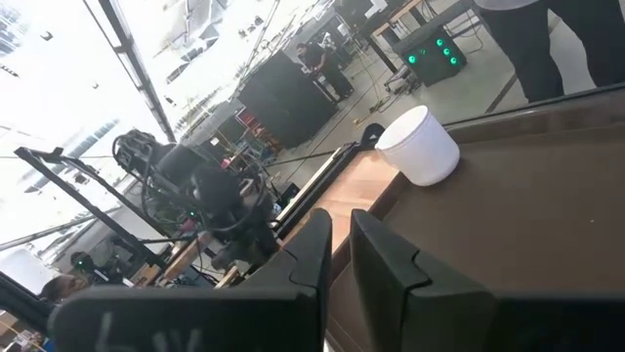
### Depth of pixel (177,278) from the viewer (m)?
1.91 m

### Depth of pixel (261,87) from the viewer (m)?
4.52 m

### Depth of pixel (502,284) from the viewer (m)?
0.27 m

### Depth of pixel (263,120) from the viewer (m)?
4.58 m

